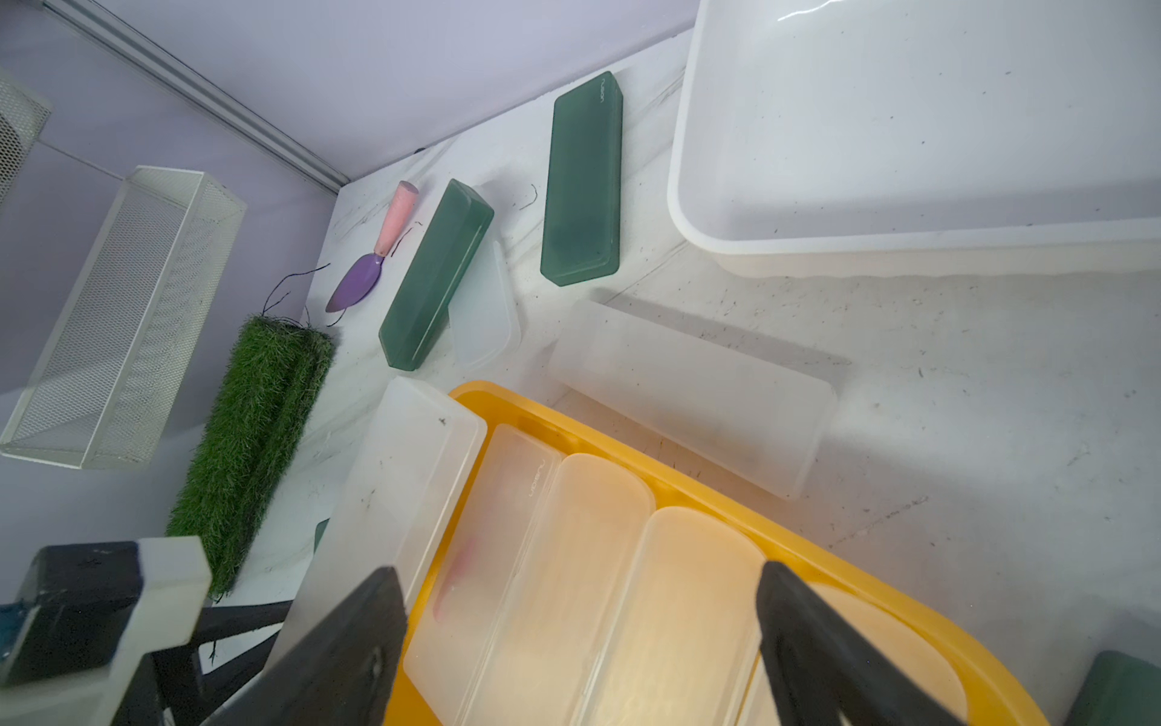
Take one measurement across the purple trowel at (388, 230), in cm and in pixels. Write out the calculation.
Actual size ≈ 19.7 cm
Edges: (341, 310), (415, 187)
Apparent size = √((415 - 341)² + (310 - 187)²) = 144 px
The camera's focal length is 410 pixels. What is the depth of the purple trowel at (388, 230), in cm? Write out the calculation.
Depth = focal length × actual size / apparent size = 410 × 19.7 / 144 = 56.1 cm
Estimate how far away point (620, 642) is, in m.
0.243
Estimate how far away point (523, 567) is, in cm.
29.5
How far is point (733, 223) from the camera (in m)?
0.308
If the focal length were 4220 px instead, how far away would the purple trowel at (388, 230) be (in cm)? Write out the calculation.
Depth = focal length × actual size / apparent size = 4220 × 19.7 / 144 = 577.3 cm
